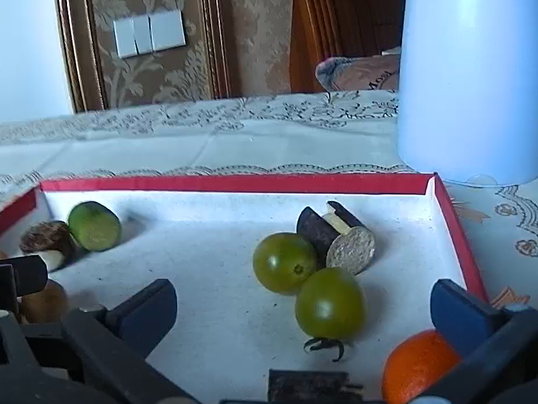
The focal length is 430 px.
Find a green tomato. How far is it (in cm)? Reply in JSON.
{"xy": [282, 258], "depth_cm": 22.0}
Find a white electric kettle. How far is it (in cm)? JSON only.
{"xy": [485, 88], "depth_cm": 31.7}
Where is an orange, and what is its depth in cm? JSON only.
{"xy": [424, 357], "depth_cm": 13.9}
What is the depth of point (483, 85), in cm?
31.7
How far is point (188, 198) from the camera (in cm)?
30.6
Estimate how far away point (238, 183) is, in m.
0.301
